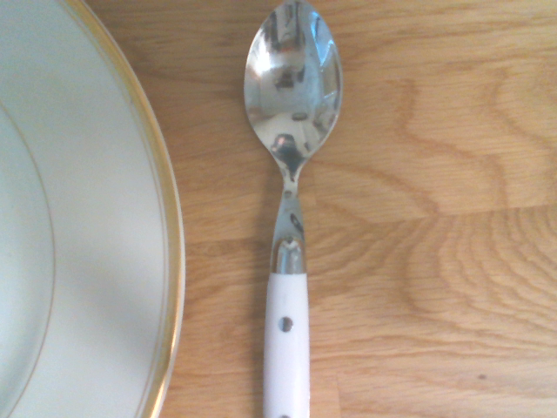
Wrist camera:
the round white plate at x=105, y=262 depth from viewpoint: 17.6 centimetres
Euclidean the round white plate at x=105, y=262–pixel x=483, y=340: 13.8 centimetres
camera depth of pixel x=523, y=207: 19.7 centimetres
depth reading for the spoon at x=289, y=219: 18.8 centimetres
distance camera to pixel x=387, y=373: 19.6 centimetres
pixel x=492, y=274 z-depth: 19.7 centimetres
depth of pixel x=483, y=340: 19.6 centimetres
